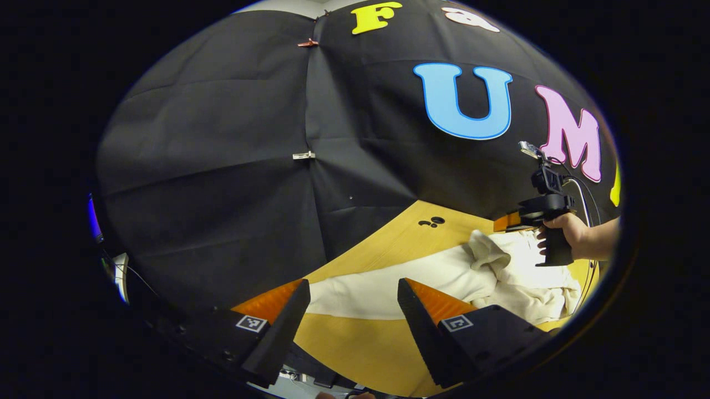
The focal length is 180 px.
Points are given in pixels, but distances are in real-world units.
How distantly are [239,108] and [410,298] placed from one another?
2.391 ft

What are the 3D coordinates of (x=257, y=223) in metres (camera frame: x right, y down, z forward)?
(-0.362, 0.078, 0.585)

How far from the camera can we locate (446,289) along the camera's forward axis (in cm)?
30.6

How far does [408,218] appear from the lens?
61.4cm

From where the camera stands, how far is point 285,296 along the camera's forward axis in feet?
0.368

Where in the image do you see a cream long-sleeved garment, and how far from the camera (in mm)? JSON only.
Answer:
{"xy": [444, 274], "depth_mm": 354}

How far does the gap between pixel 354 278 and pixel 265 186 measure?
0.475m

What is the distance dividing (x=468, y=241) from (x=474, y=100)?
50.3cm

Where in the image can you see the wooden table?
[355,343]

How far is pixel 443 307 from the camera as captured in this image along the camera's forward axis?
9.0 cm

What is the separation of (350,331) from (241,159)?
0.636m

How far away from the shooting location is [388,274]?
1.248 feet

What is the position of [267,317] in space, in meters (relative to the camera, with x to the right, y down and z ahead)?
(-0.055, 0.080, 0.079)

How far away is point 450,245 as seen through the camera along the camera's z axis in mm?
452

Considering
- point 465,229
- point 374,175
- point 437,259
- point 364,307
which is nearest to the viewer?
point 364,307

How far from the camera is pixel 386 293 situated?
0.328 m

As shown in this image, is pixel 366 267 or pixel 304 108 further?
pixel 304 108

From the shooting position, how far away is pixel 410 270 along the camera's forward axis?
1.270ft

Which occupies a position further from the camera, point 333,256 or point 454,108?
point 333,256
